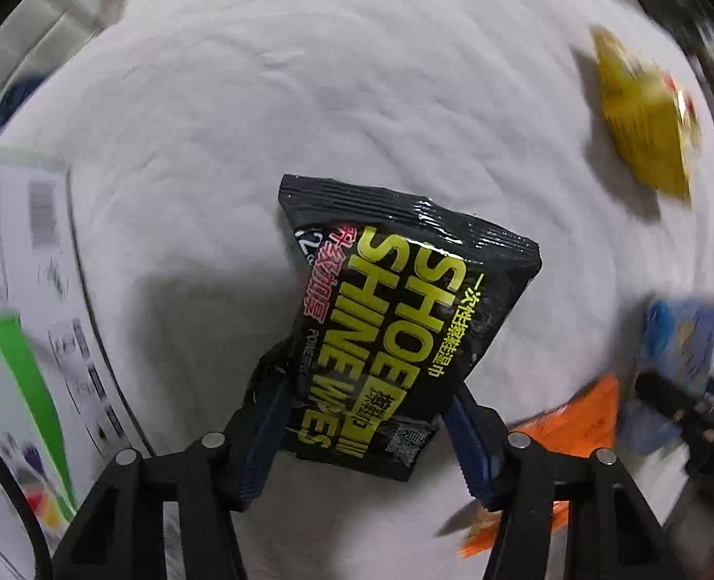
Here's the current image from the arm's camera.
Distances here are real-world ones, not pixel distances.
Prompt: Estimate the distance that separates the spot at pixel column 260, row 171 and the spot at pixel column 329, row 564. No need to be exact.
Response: I get 0.17 m.

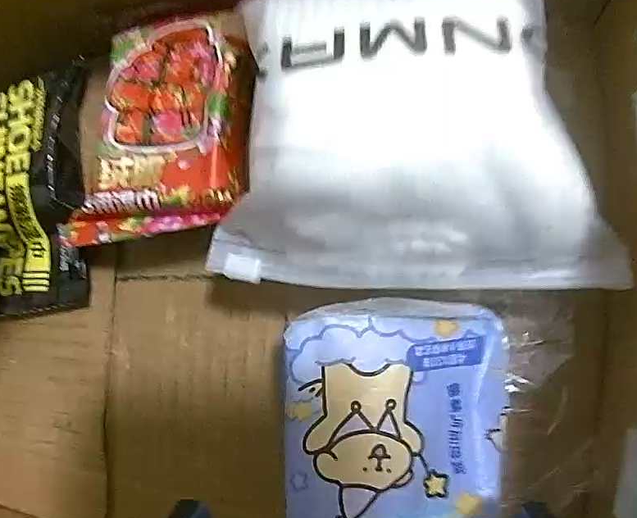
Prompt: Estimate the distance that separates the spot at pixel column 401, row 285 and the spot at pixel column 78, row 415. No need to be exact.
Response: I get 0.16 m.

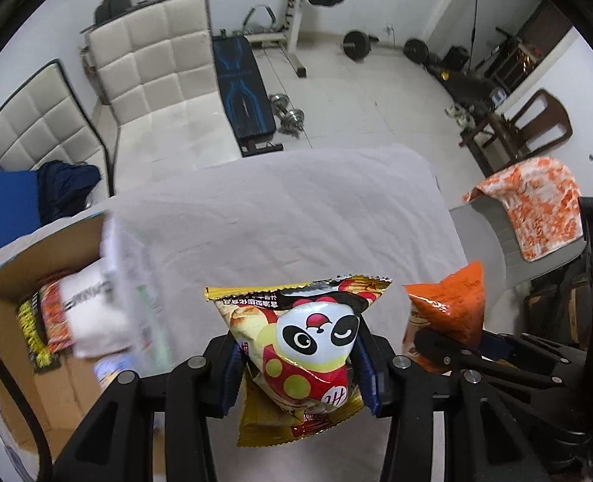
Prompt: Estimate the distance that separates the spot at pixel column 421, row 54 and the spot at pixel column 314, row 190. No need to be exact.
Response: I get 2.64 m.

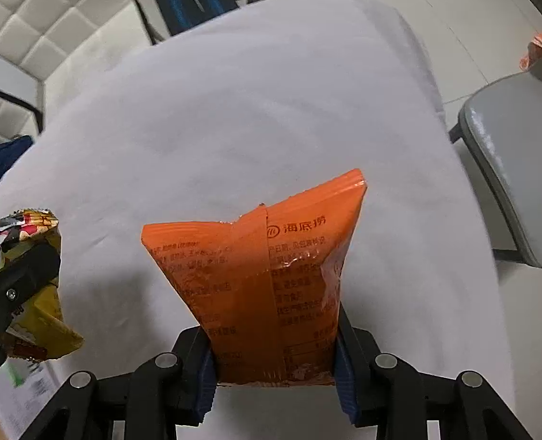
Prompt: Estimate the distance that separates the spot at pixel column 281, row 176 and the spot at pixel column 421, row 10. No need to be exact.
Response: I get 1.23 m.

